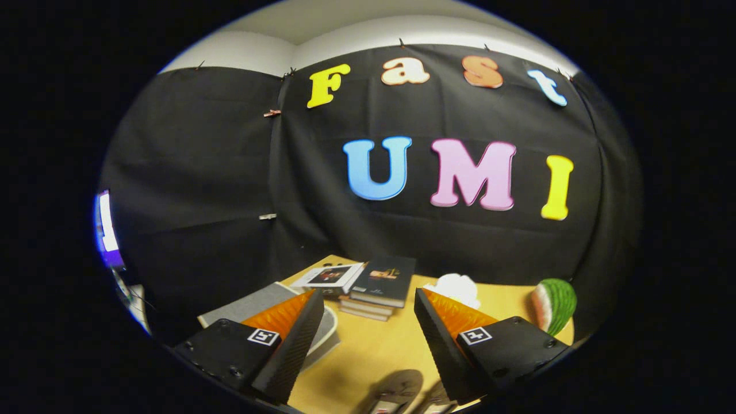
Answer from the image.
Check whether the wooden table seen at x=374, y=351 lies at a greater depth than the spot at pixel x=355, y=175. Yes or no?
No
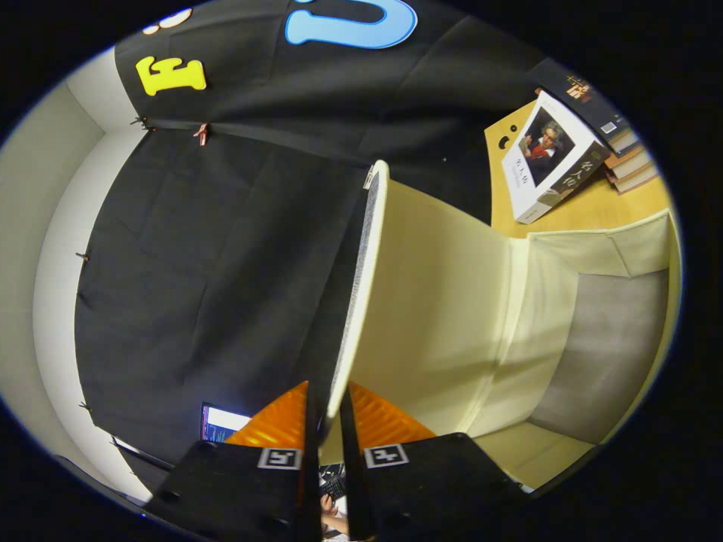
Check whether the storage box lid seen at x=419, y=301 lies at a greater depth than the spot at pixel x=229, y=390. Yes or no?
No
